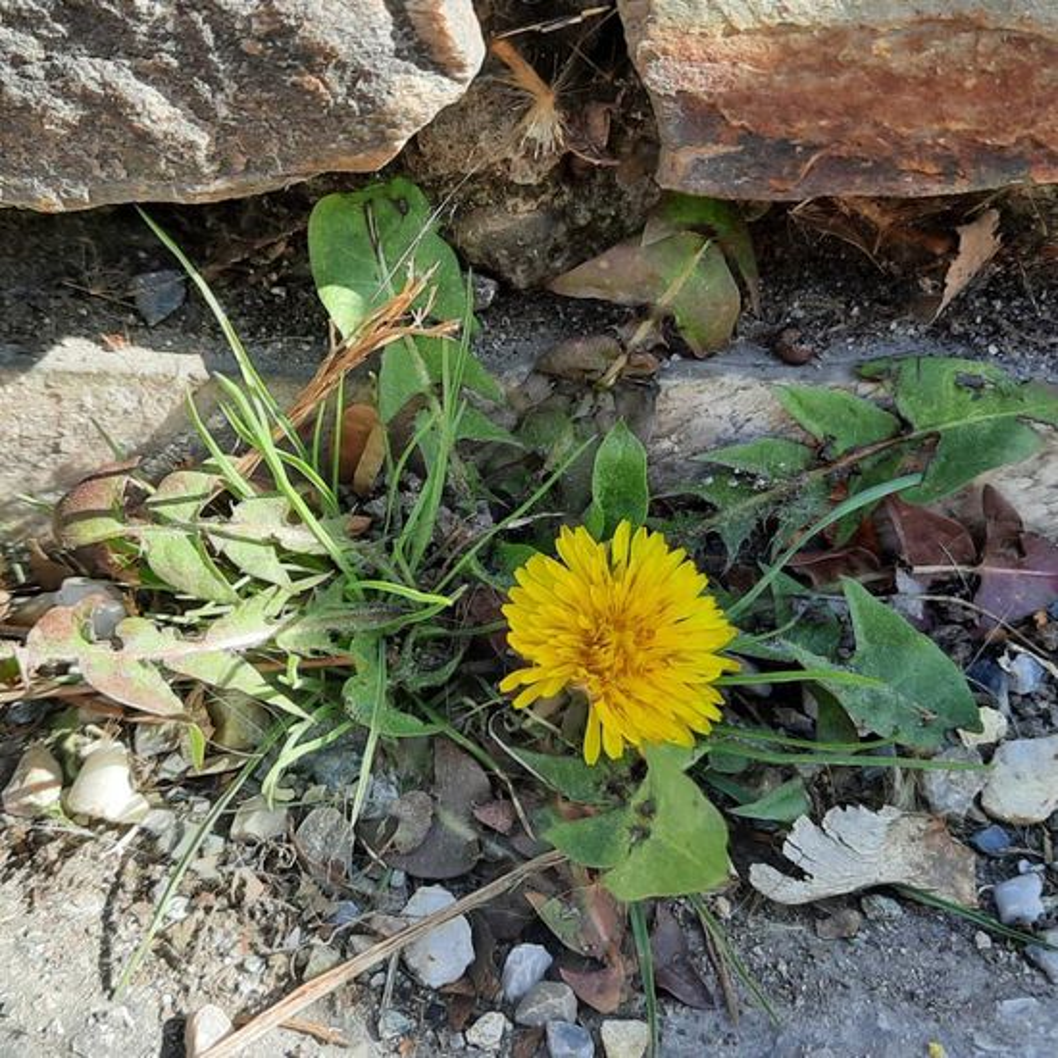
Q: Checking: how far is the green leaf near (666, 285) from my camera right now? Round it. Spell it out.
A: Thirteen inches
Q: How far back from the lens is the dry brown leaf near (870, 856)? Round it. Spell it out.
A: Twelve inches
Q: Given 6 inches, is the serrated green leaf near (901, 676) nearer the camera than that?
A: No
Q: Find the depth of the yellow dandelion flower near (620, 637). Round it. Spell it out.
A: Twelve inches
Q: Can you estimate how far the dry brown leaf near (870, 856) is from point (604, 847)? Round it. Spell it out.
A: Two inches
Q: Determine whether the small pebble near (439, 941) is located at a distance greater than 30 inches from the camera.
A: No
